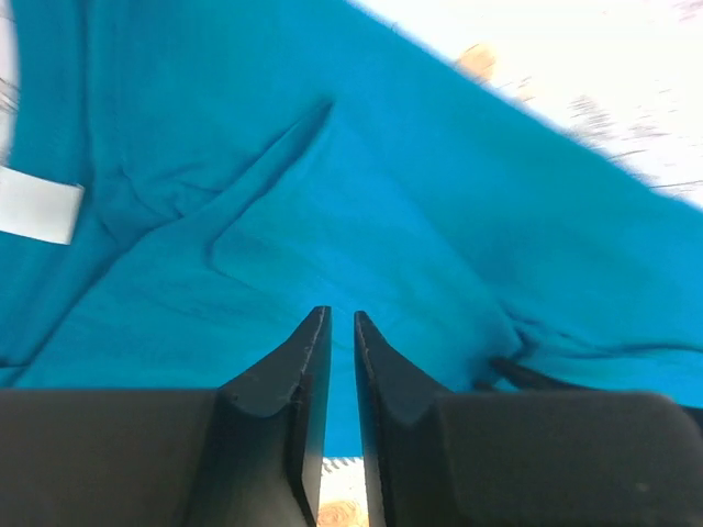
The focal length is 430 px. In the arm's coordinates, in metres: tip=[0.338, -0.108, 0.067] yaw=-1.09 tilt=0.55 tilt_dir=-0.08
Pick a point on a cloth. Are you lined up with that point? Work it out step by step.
Cloth: at (327, 167)
Spot straight below the gripper: (306, 267)
Offset right in the image ≈ 0.010 m
Offset up in the image ≈ 0.043 m
Image right, in the arm's axes = (cos(yaw), sin(yaw)) = (cos(-1.09), sin(-1.09)) = (0.462, -0.887)
Image up, in the arm's axes = (-sin(yaw), cos(yaw)) = (0.887, 0.462)
Move = offset right * image right + offset up * image up = 0.010 * (0.462, -0.887) + 0.043 * (0.887, 0.462) = (0.043, 0.011) m
Target = tip + move = (0.338, -0.108) + (0.043, 0.011) = (0.381, -0.097) m
Distance to move = sqrt(0.043^2 + 0.011^2) = 0.044 m
Lined up (within 0.02 m)? 0.044 >= 0.02, so no
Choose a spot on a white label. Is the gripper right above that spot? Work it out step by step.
White label: at (40, 209)
Spot straight below the gripper: (306, 267)
Offset right in the image ≈ -0.096 m
Offset up in the image ≈ 0.034 m
Image right, in the arm's axes = (cos(yaw), sin(yaw)) = (cos(-1.09), sin(-1.09)) = (0.462, -0.887)
Image up, in the arm's axes = (-sin(yaw), cos(yaw)) = (0.887, 0.462)
Move = offset right * image right + offset up * image up = -0.096 * (0.462, -0.887) + 0.034 * (0.887, 0.462) = (-0.014, 0.101) m
Target = tip + move = (0.338, -0.108) + (-0.014, 0.101) = (0.324, -0.007) m
Distance to move = sqrt((-0.014)^2 + 0.101^2) = 0.102 m
Lined up (within 0.02 m)? 0.102 >= 0.02, so no
